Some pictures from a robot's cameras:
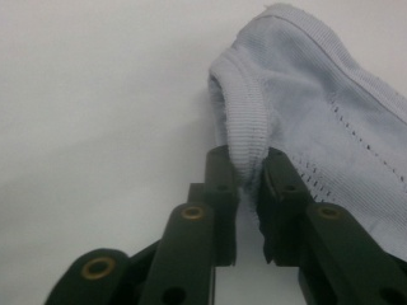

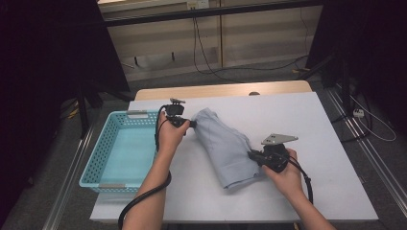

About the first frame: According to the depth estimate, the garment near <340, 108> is 163 millimeters from the camera.
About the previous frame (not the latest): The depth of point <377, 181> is 145 millimeters.
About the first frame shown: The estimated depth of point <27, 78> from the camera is 155 millimeters.
